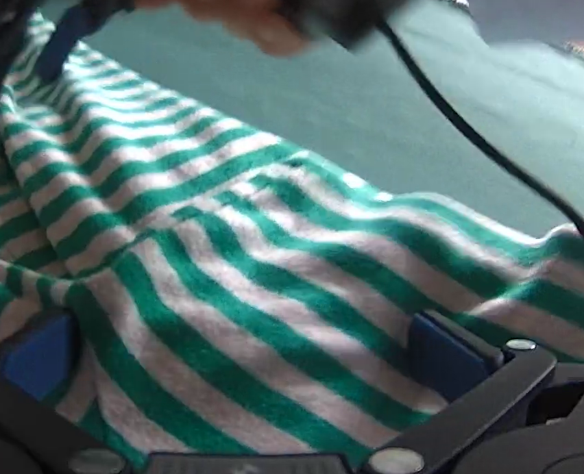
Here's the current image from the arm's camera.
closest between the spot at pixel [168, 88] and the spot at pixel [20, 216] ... The spot at pixel [20, 216]
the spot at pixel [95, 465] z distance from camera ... 2.4 inches
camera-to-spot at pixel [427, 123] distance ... 12.8 inches
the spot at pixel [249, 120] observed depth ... 12.5 inches
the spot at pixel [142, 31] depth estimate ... 16.0 inches
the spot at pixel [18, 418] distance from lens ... 2.7 inches
